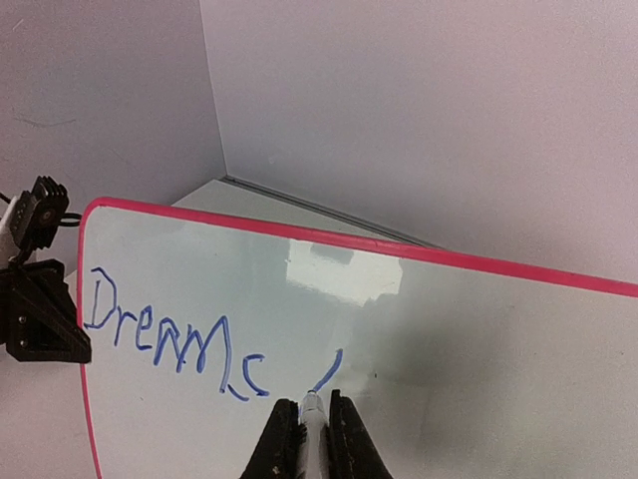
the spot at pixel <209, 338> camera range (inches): 6.7
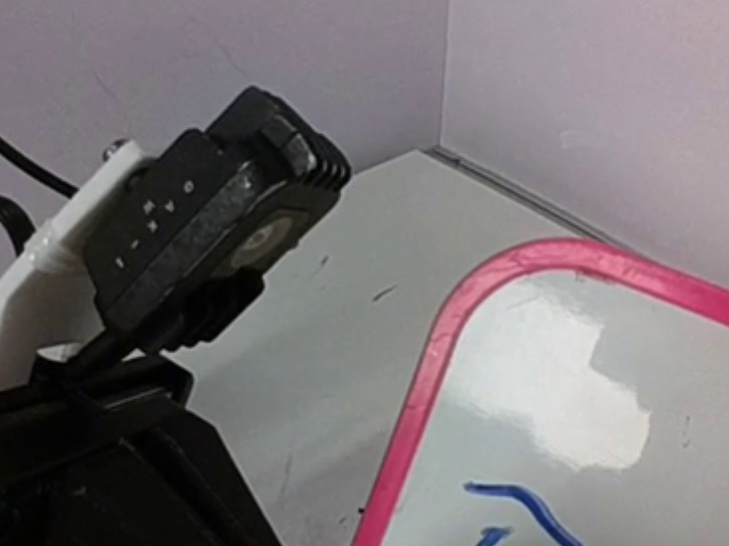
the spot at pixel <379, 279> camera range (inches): 21.3
